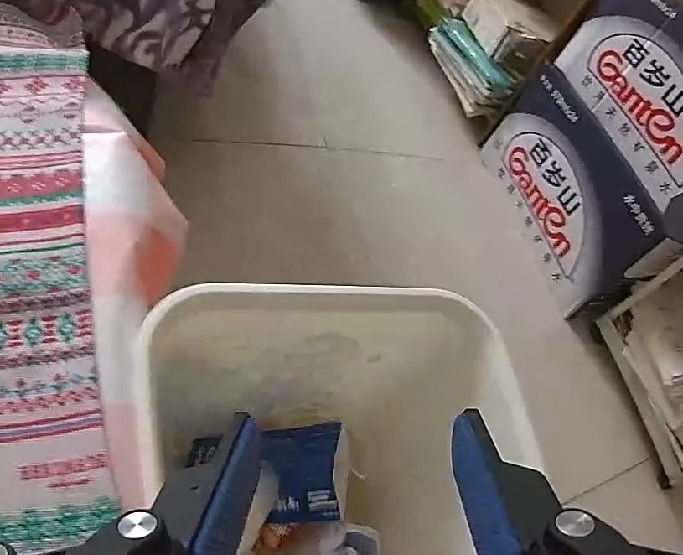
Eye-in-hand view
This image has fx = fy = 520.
Relative to the camera, the blue carton @ <302, 472> sits at a depth of 38.6 cm.
Depth comparison of the spot at pixel <88, 525> and the spot at pixel <561, 439>: the farther is the spot at pixel <561, 439>.
In camera coordinates, the spot at pixel <635, 44> has a depth of 61.4 cm.
